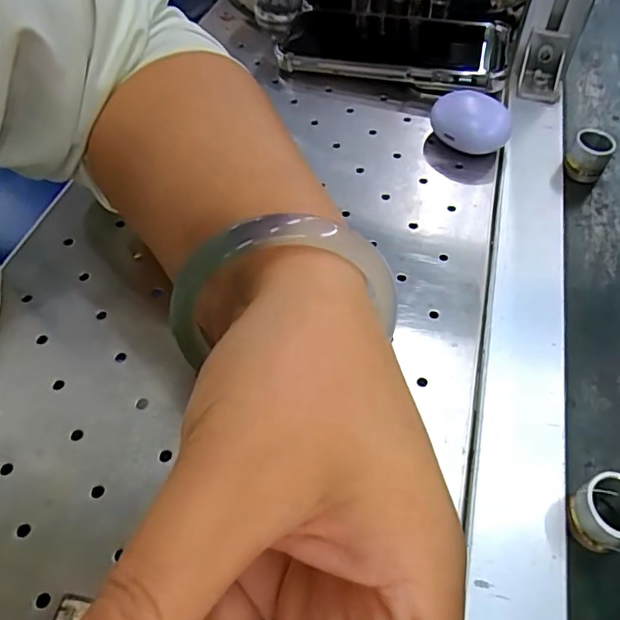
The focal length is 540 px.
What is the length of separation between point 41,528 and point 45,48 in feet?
0.60

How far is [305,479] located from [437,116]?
0.31m

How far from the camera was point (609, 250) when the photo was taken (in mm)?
300

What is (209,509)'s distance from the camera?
0.11 meters

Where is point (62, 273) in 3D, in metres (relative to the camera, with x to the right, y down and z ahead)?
(-0.149, -0.022, 0.345)

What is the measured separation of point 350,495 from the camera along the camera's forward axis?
0.375ft

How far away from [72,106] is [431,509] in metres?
0.21

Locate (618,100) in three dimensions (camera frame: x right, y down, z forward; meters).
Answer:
(0.231, -0.155, 0.385)

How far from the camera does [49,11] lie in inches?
8.44

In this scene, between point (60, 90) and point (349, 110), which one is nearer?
point (60, 90)

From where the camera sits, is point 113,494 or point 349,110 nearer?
point 113,494

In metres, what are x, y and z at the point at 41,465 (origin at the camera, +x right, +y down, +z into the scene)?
(-0.108, 0.064, 0.231)

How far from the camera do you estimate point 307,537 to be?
4.58 inches

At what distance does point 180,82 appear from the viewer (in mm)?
240

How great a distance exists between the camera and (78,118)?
24.0 cm

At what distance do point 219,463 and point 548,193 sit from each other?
1.024 feet

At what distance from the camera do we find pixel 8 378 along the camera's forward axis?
257 millimetres

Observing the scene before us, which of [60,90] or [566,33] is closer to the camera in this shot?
[60,90]

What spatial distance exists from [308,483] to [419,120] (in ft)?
1.01

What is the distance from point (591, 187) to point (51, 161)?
30.9 centimetres

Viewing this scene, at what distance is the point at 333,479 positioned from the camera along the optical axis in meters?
0.12
